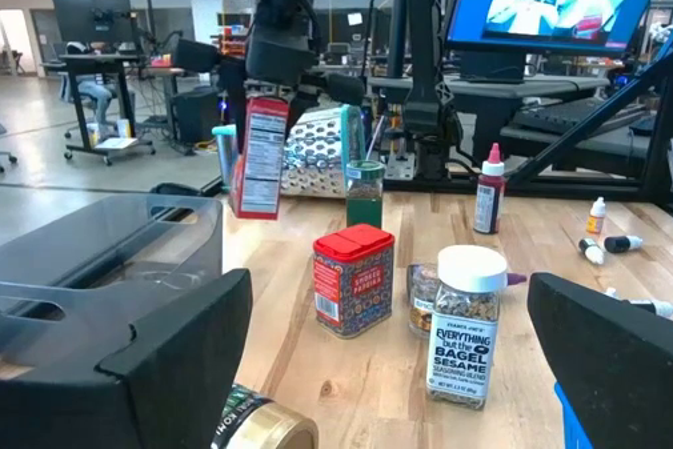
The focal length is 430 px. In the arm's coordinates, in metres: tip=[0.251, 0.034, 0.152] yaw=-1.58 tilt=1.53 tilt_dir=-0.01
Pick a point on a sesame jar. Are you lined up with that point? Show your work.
Sesame jar: pixel (468, 323)
Where the gripper would land if it went straight down: below the image
Error right in the image ~ 0.071 m
Error up in the image ~ 0.157 m
Image right, in the arm's axes = (cos(yaw), sin(yaw)) = (cos(-1.58), sin(-1.58)) = (-0.009, -1.000)
Image up, in the arm's axes = (-sin(yaw), cos(yaw)) = (1.000, -0.009)
Move = error right * image right + error up * image up = 0.071 * (-0.009, -1.000) + 0.157 * (1.000, -0.009) = (0.156, -0.072) m
Target = tip + move = (0.251, 0.034) + (0.156, -0.072) = (0.407, -0.038) m
Length of the move = sqrt(0.156**2 + (-0.072)**2) = 0.172 m
Lined up (within 0.02 m)? 0.172 >= 0.02, so no
